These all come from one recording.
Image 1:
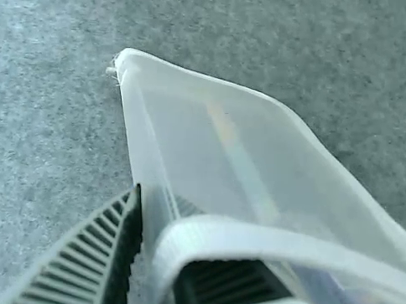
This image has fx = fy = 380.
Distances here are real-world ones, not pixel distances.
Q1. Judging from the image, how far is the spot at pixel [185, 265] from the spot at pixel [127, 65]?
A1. Approx. 19.5 centimeters.

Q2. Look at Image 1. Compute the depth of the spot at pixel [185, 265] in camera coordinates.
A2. Approx. 9.9 centimeters.

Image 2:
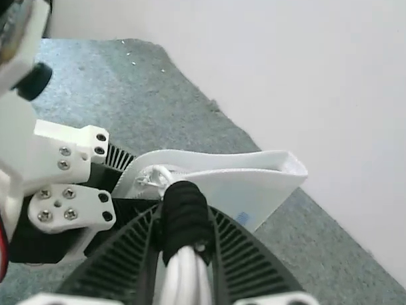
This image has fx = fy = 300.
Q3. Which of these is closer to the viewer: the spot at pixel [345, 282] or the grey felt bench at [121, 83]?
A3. The spot at pixel [345, 282].

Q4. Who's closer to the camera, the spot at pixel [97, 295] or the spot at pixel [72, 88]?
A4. The spot at pixel [97, 295].

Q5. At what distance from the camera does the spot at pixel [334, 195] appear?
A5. Approx. 51.8 centimeters.

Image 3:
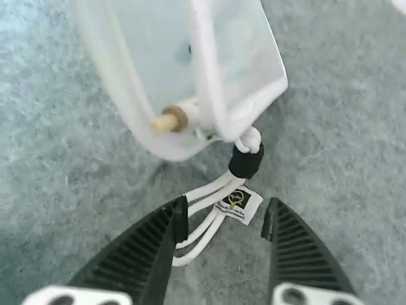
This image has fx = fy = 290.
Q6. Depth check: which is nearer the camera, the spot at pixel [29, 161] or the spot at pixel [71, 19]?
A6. The spot at pixel [29, 161].

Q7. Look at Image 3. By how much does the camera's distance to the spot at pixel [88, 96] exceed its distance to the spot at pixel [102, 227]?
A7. Approx. 3.7 centimeters.

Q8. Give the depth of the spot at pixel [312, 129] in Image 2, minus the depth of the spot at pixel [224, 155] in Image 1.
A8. 28.2 centimeters.

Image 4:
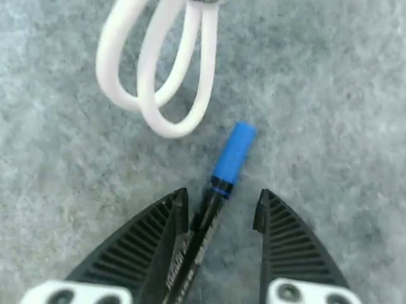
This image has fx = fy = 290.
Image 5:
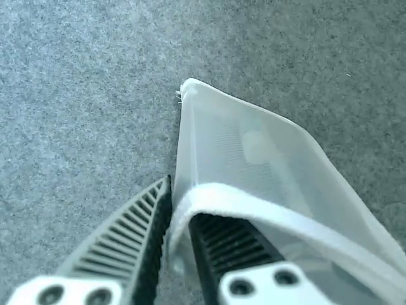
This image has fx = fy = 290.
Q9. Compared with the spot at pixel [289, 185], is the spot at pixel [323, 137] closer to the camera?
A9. Nope.

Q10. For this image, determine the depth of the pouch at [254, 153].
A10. Approx. 24.0 centimeters.

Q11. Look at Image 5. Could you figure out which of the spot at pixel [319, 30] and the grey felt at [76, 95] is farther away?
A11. The spot at pixel [319, 30].

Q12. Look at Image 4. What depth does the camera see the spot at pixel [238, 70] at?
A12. Approx. 13.5 centimeters.

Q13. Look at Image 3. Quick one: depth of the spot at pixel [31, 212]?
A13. Approx. 20.1 centimeters.

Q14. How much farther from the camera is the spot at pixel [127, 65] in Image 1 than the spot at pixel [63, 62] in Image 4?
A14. 13.3 centimeters.

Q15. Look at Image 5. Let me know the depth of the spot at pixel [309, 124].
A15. Approx. 27.6 centimeters.

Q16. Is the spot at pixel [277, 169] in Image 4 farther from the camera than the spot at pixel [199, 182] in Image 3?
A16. Nope.

